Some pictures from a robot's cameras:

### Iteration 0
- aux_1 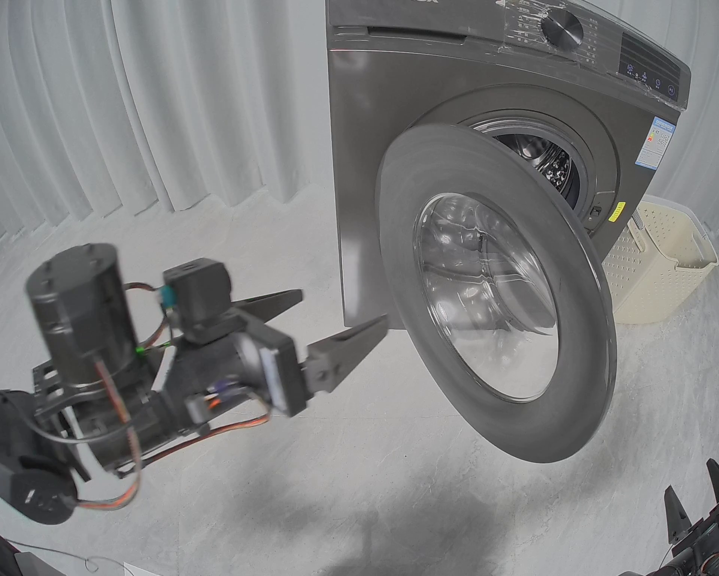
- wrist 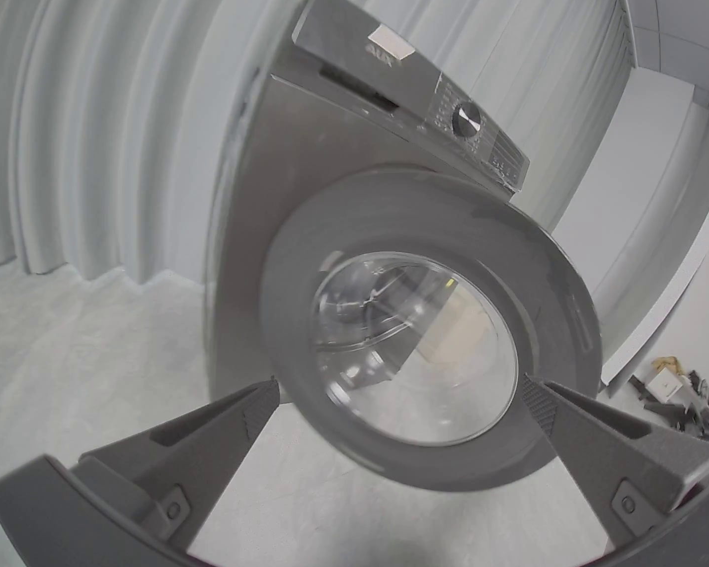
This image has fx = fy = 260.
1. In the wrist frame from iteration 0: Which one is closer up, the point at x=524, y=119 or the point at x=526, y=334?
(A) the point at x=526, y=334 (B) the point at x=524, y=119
(A)
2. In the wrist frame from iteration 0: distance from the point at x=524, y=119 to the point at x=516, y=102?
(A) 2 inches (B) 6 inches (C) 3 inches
(B)

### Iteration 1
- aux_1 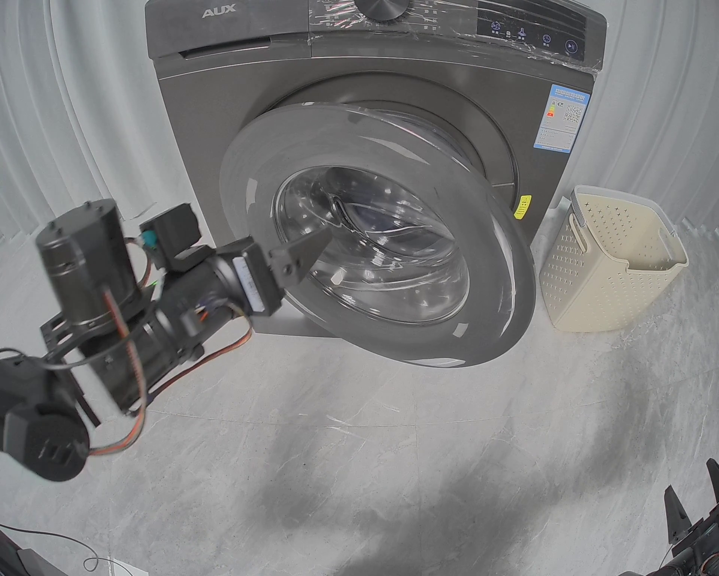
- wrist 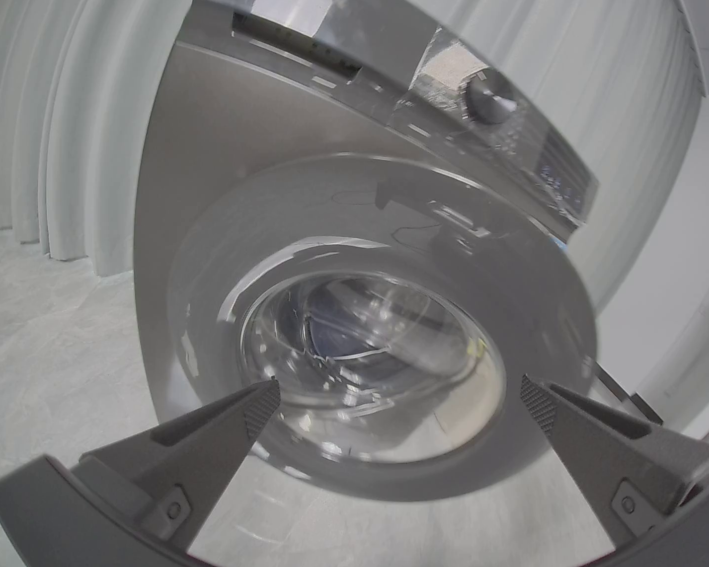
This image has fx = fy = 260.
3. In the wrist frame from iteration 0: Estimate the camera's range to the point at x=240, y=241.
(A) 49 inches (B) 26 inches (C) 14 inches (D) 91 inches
(C)
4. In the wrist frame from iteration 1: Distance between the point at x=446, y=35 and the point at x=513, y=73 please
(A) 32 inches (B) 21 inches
(A)
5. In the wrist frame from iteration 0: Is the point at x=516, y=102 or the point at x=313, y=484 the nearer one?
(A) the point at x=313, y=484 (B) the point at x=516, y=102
(A)
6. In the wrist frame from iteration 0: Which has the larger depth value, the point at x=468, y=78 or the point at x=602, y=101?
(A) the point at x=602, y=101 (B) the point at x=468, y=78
(A)
